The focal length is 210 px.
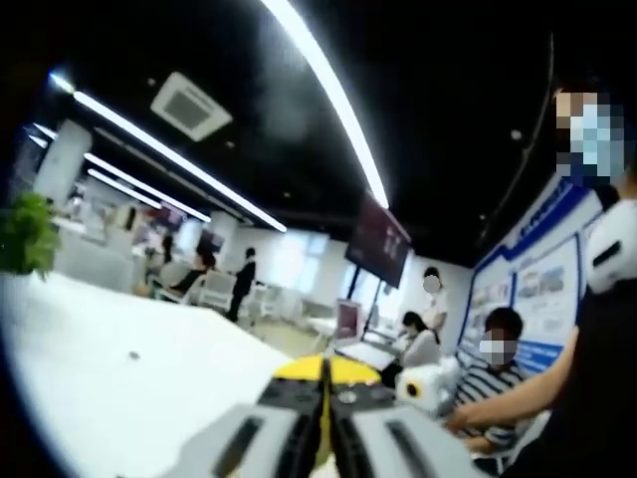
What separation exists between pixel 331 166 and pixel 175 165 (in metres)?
3.607

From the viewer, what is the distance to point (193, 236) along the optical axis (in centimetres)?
477.6

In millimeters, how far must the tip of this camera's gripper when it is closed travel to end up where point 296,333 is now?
4367

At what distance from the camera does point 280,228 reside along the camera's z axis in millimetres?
5574

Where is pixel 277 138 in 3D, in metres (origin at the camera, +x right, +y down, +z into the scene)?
(-0.688, -1.652, 2.459)

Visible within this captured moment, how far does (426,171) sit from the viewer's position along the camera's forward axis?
2290mm

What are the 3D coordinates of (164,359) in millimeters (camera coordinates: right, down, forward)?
(-475, 293, 417)

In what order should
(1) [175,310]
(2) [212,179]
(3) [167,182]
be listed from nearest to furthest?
(1) [175,310]
(2) [212,179]
(3) [167,182]

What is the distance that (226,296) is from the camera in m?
2.827

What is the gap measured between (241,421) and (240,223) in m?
6.525

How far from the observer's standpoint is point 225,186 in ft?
12.905

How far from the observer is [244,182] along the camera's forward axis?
387.1 cm

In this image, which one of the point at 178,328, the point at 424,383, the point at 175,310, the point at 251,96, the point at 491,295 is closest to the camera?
the point at 424,383

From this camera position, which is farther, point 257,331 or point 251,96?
point 257,331

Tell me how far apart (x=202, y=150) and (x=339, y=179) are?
2551mm

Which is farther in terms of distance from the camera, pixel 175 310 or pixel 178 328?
pixel 175 310

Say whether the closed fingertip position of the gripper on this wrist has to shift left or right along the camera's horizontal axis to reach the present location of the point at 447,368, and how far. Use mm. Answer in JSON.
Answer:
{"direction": "right", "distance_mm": 150}

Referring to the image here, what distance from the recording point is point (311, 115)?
1.948 m

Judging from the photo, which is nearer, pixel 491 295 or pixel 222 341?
pixel 222 341

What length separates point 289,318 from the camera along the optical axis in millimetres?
4652

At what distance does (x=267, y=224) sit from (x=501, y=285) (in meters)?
5.611

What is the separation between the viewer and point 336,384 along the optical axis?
7.4 cm

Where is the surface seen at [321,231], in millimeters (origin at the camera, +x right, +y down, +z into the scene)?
(-134, -700, 5219)

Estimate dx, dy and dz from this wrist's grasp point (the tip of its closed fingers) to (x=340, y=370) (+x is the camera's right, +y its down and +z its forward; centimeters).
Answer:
(0.9, 0.1, -3.8)

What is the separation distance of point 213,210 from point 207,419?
19.892ft

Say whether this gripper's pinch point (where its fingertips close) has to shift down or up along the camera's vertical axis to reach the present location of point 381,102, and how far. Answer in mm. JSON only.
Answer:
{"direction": "up", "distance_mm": 1561}

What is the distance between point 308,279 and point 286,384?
4873 millimetres
